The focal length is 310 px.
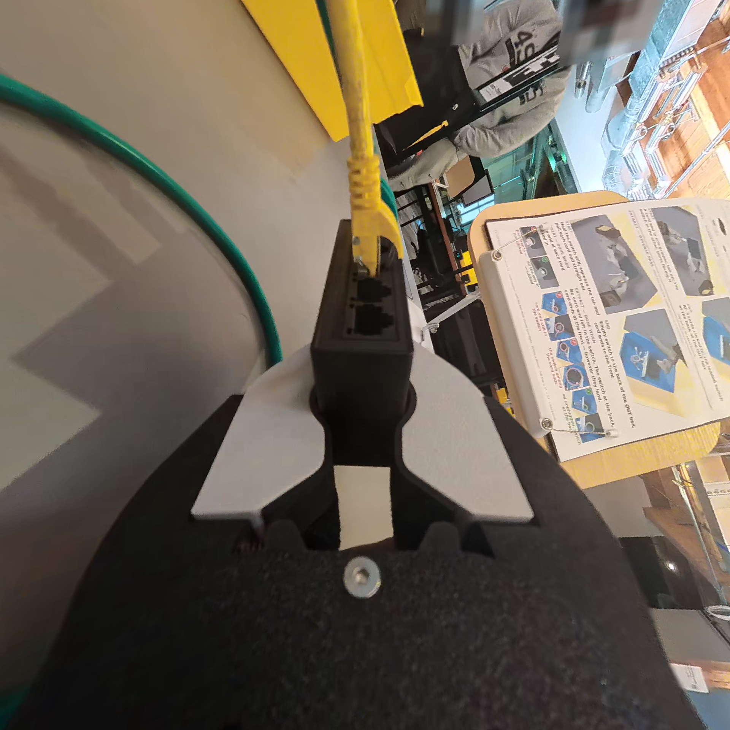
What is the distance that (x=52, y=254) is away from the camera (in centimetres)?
8.9

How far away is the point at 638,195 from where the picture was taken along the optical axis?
12.806ft

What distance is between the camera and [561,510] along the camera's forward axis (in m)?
0.063

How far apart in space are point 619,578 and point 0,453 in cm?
13.0

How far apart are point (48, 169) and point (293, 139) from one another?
8.58 inches

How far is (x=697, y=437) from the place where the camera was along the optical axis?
0.347 meters

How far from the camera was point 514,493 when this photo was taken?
0.218 ft

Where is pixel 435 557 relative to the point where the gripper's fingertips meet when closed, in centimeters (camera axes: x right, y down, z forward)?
(1.3, 4.2, -9.2)

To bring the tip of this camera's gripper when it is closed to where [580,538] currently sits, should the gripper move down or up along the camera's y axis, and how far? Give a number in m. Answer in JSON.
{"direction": "down", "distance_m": 0.043}

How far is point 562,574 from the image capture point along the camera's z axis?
0.176ft

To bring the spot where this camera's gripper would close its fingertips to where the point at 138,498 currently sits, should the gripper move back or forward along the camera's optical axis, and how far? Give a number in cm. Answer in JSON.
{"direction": "back", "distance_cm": 7.9}

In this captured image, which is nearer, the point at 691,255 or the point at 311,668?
the point at 311,668

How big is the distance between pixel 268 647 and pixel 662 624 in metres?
7.472

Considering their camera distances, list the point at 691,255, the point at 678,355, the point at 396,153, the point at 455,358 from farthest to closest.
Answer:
the point at 455,358 → the point at 396,153 → the point at 691,255 → the point at 678,355

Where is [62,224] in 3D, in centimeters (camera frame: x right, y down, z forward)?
(-9.3, -4.3, 9.4)

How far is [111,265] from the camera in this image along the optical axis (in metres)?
0.103

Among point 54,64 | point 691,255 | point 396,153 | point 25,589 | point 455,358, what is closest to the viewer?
point 25,589

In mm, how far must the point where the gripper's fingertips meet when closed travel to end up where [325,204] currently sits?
205

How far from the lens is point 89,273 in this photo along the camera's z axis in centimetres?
9.7

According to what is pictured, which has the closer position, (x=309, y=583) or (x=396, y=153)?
(x=309, y=583)

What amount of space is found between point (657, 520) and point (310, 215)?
23.771 ft

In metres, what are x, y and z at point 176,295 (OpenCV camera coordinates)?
(-0.075, -0.028, 0.122)

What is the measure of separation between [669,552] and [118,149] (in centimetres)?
737.9

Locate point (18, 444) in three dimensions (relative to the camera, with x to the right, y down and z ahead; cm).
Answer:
(-8.3, 1.9, 7.3)

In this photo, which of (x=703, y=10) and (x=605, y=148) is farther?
(x=605, y=148)

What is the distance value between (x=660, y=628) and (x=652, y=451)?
7005 mm

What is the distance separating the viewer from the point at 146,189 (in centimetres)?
12.3
